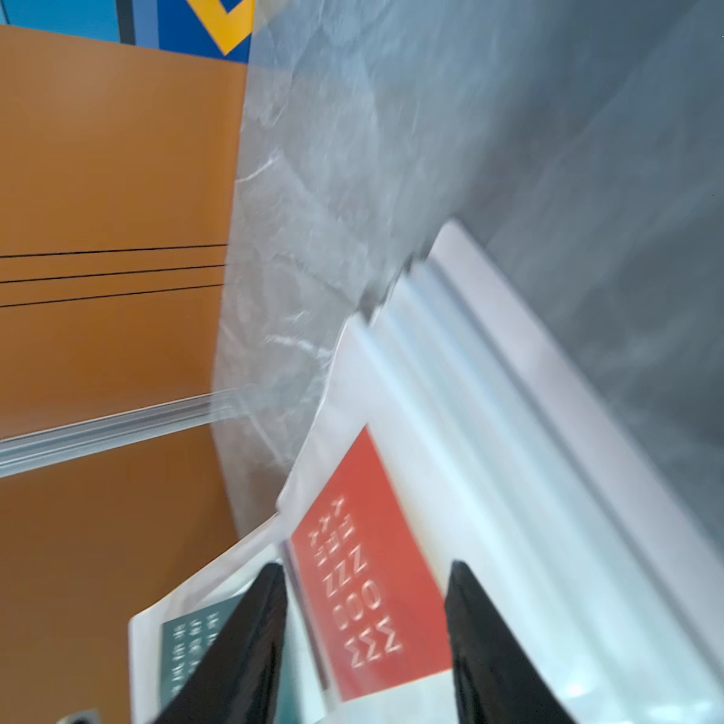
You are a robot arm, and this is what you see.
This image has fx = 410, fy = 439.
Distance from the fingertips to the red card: 127 millimetres.
